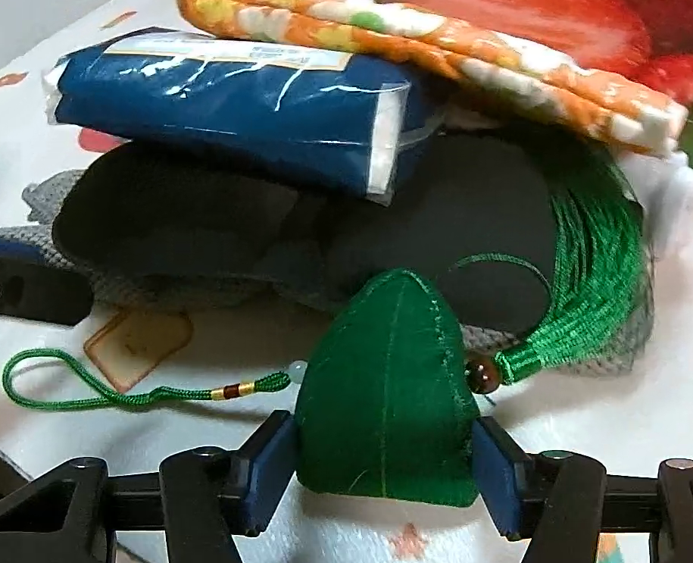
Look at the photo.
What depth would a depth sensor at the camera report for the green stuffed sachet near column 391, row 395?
~141 millimetres.
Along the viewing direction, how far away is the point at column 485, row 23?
~268 millimetres.
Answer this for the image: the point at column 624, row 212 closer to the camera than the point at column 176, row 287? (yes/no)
Yes.
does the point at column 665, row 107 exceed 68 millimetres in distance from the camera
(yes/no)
Yes.
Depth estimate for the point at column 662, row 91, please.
~240 millimetres.
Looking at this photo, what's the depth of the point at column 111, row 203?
~208 millimetres.
